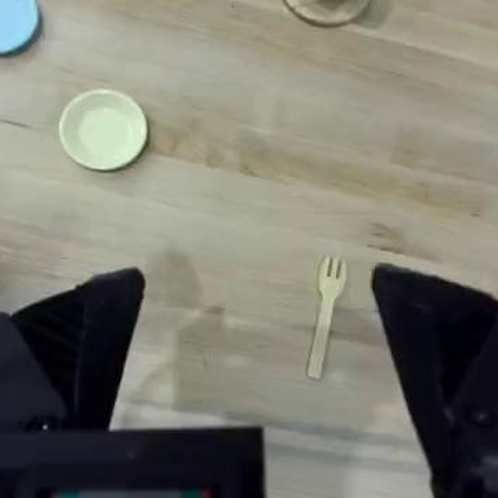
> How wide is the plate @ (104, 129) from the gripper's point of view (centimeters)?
7.9 cm.
